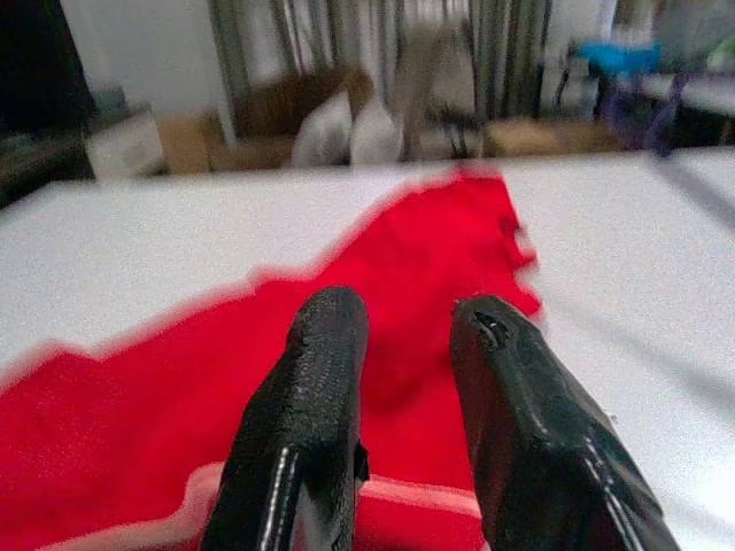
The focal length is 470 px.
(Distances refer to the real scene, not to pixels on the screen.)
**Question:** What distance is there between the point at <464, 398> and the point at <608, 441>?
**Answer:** 1.1 inches

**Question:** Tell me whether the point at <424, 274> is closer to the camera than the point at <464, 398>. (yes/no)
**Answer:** no

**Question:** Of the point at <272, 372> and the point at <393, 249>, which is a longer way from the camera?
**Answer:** the point at <393, 249>

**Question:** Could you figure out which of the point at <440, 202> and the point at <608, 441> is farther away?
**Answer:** the point at <440, 202>

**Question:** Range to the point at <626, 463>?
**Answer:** 2.4 inches

